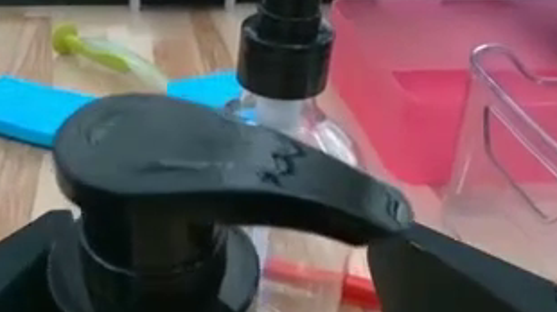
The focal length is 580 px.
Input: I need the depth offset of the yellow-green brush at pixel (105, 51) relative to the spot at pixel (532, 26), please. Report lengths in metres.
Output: -0.087 meters
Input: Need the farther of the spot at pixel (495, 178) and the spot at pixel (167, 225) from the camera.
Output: The spot at pixel (495, 178)
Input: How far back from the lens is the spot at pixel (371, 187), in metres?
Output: 0.079 meters
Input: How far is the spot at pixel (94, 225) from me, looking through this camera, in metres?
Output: 0.069 meters
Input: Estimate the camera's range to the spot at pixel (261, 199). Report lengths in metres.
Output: 0.068 meters
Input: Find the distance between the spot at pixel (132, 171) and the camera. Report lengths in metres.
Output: 0.065 meters
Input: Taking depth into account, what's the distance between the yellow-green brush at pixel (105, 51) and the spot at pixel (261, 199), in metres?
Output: 0.467 meters
